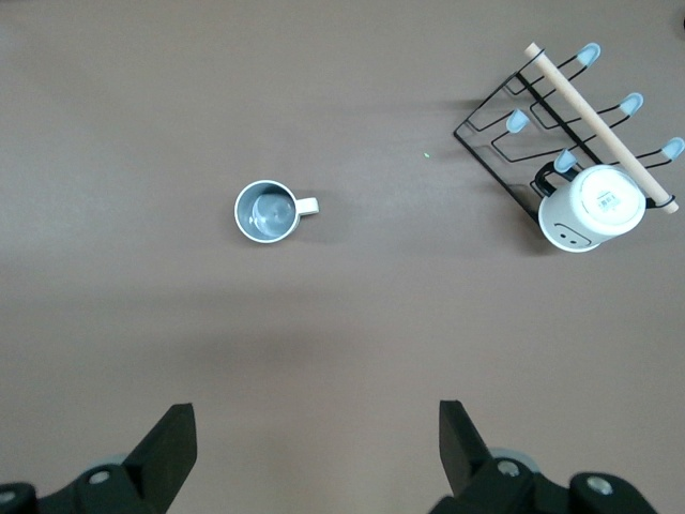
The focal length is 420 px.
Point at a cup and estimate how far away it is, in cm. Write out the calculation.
Location: (600, 206)
Opposite edges: (578, 173), (603, 241)
Apparent size = √((603 - 578)² + (241 - 173)²) = 72 px
Physical size ≈ 8.5 cm
Distance = focal length · physical size / apparent size = 420 · 8.5 / 72 = 49.6 cm
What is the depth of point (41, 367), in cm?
65.4
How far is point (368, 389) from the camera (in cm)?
65.5
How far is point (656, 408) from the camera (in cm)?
65.5
